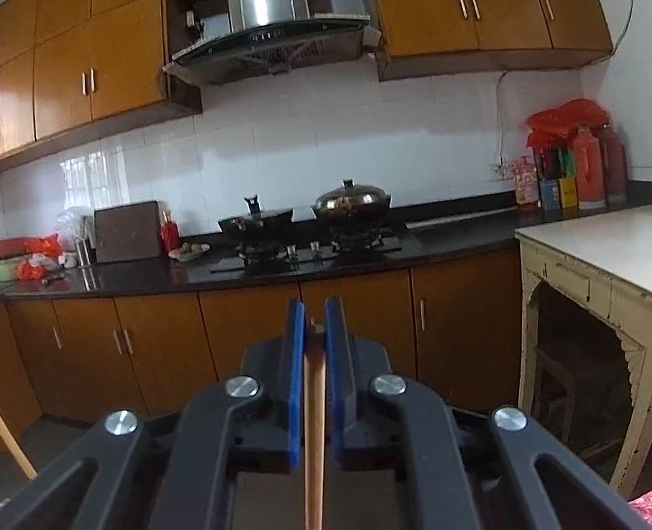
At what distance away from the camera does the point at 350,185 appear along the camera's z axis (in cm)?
151.9

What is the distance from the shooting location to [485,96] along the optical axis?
167.9 centimetres

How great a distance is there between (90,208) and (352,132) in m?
1.516

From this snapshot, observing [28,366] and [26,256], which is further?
[26,256]

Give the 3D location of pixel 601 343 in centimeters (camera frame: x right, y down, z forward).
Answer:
(87.0, 27.8, 100.2)

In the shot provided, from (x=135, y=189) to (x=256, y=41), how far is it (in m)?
1.073

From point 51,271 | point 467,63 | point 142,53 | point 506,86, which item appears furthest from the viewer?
point 51,271

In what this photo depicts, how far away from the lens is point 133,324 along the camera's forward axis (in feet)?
4.653

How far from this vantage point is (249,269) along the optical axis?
143.3cm

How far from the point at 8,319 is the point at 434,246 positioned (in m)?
2.026

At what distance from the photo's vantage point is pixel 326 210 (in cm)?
148.3

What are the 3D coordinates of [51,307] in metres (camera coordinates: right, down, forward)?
(-1.224, 0.233, 1.442)

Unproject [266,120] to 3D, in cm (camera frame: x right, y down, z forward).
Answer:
(-28.7, -68.7, 176.7)

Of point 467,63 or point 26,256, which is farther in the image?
point 26,256

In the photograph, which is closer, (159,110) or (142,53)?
(142,53)

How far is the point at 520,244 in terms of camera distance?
1.211m

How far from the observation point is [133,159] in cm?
184.8

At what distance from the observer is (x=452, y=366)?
54.67 inches

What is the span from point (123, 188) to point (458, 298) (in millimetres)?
1736

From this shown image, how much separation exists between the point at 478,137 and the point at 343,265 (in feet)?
3.270

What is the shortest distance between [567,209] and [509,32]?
816 mm

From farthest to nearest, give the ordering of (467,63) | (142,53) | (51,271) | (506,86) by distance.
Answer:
(51,271)
(506,86)
(467,63)
(142,53)

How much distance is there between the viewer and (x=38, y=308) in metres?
1.453
